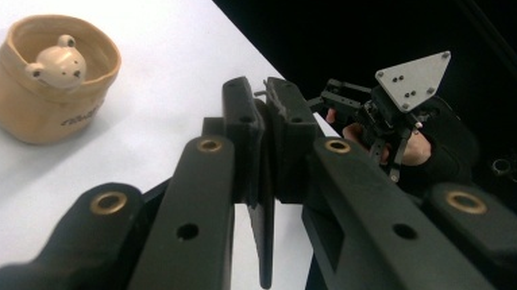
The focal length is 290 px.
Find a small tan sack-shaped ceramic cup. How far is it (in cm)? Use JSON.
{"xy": [41, 111], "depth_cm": 21.0}
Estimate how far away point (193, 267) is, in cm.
4.8
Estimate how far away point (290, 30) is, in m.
1.108
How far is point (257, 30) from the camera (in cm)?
113.9
